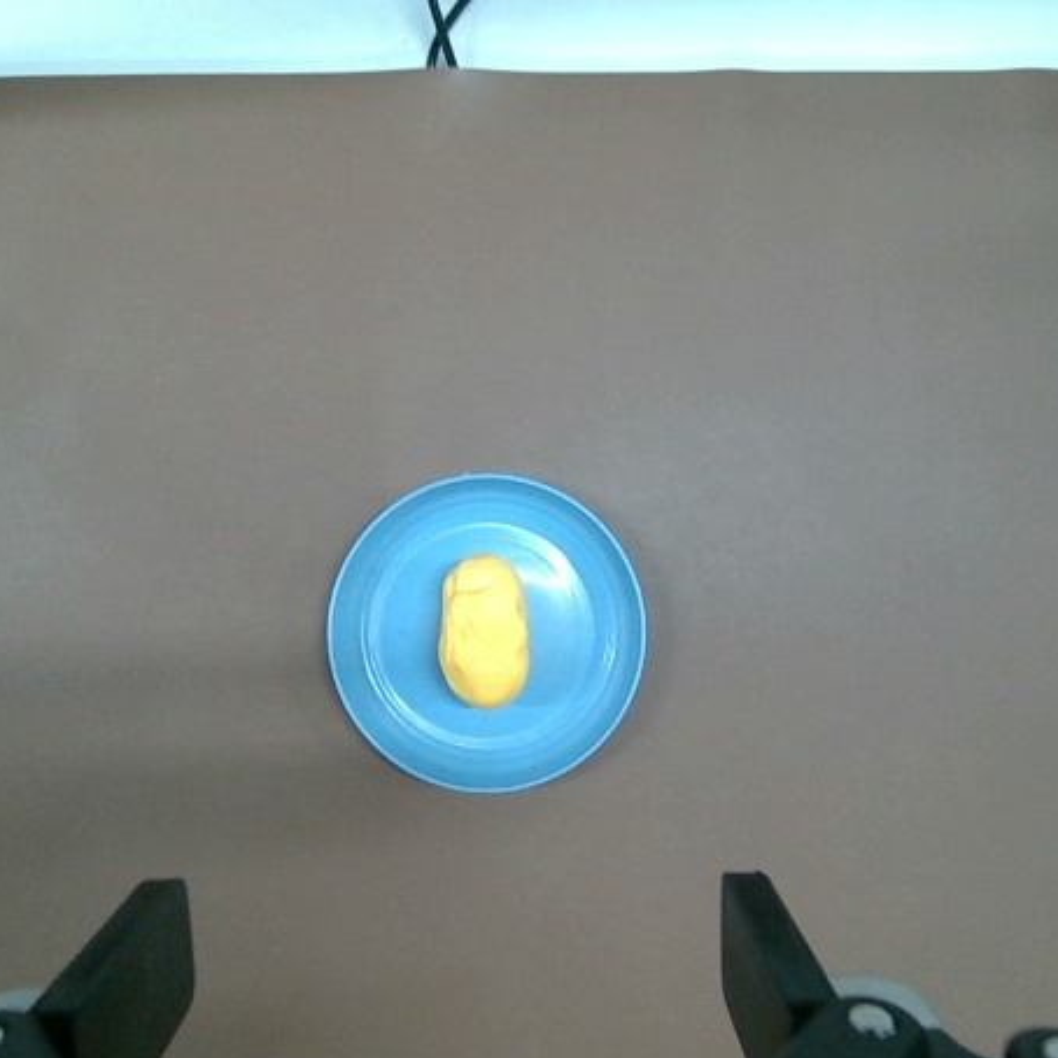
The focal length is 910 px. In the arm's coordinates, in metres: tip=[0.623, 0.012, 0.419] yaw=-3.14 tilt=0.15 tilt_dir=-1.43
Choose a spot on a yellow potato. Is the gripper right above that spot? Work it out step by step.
Yellow potato: at (488, 635)
Where the gripper would land: (505, 683)
Gap right in the picture: about -0.010 m
Gap up in the picture: about 0.029 m
Picture right, in the arm's axes = (cos(yaw), sin(yaw)) = (cos(-3.14), sin(-3.14)) = (-1.000, -0.002)
Picture up, in the arm's axes = (-sin(yaw), cos(yaw)) = (0.002, -1.000)
Move = gap right * picture right + gap up * picture up = -0.010 * (-1.000, -0.002) + 0.029 * (0.002, -1.000) = (0.010, -0.029) m
Goal = tip + move = (0.623, 0.012) + (0.010, -0.029) = (0.633, -0.017) m
Length of the move = sqrt(0.010^2 + (-0.029)^2) = 0.031 m
Lined up (within 0.02 m)? 0.031 >= 0.02, so no
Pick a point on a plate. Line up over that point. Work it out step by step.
Plate: at (586, 607)
Where the gripper would land: (505, 683)
Gap right in the picture: about 0.050 m
Gap up in the picture: about 0.043 m
Picture right, in the arm's axes = (cos(yaw), sin(yaw)) = (cos(-3.14), sin(-3.14)) = (-1.000, -0.002)
Picture up, in the arm's axes = (-sin(yaw), cos(yaw)) = (0.002, -1.000)
Move = gap right * picture right + gap up * picture up = 0.050 * (-1.000, -0.002) + 0.043 * (0.002, -1.000) = (-0.050, -0.043) m
Goal = tip + move = (0.623, 0.012) + (-0.050, -0.043) = (0.573, -0.031) m
Length of the move = sqrt((-0.050)^2 + (-0.043)^2) = 0.066 m
Already lined up (within 0.02 m)? 0.066 >= 0.02, so no
